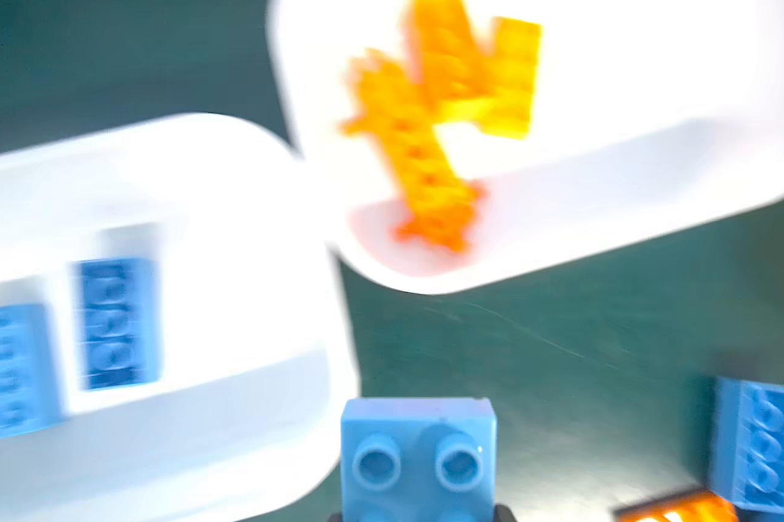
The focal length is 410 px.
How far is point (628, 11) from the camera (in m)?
0.25
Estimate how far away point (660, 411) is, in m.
0.25
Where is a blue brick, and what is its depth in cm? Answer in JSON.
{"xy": [417, 446], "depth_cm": 7.9}
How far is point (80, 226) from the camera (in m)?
0.23
